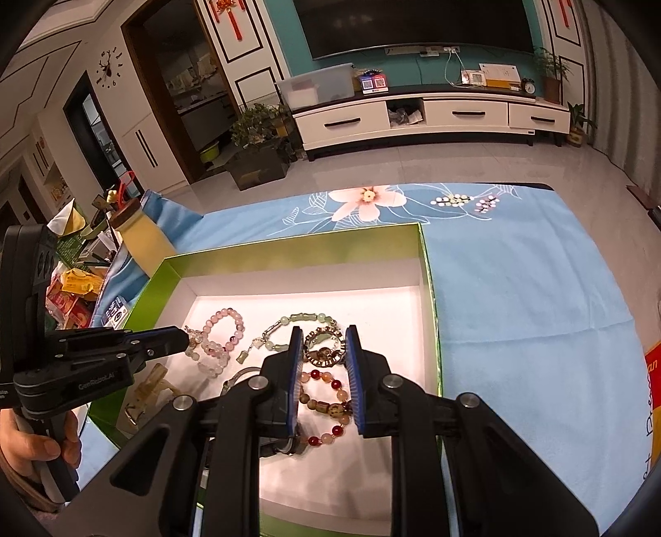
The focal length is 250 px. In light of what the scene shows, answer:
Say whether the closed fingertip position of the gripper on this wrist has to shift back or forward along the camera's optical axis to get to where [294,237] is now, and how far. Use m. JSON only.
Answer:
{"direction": "forward", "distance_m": 0.074}

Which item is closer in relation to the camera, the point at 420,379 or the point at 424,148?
the point at 420,379

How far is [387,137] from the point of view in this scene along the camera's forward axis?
4.889 feet

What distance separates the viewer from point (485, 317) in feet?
0.60

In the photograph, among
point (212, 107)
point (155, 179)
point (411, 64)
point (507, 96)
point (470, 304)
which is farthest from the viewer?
point (212, 107)

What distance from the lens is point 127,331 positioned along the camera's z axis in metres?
0.15

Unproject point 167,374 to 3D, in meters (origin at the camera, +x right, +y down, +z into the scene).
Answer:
(-0.176, 0.117, 0.225)

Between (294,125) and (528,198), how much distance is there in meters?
1.74

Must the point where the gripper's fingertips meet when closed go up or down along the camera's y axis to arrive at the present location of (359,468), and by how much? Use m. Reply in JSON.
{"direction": "down", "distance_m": 0.098}

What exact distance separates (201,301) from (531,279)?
1.224 feet

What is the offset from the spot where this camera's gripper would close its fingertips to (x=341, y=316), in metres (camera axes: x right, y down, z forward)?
(0.013, 0.006, 0.096)

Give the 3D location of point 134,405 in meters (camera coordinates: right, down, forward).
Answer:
(-0.160, 0.114, 0.143)

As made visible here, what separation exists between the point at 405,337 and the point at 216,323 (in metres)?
0.20

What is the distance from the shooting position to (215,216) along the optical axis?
0.45 meters

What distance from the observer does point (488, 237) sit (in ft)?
0.79

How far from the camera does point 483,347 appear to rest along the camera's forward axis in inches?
6.60

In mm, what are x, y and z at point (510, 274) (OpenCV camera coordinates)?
(180, 5, 202)

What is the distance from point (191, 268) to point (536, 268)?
0.37 metres

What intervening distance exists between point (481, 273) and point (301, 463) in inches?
8.97

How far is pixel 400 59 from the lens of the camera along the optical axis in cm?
126.2

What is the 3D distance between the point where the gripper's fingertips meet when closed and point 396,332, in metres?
0.09

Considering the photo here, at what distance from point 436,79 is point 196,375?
203.1 cm

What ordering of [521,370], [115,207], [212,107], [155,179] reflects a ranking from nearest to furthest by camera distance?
[521,370] → [115,207] → [155,179] → [212,107]

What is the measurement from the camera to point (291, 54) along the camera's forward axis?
1327mm

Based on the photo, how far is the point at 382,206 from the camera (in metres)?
0.33

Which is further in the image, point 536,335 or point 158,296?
point 158,296

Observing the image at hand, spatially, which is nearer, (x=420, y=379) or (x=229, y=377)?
(x=420, y=379)
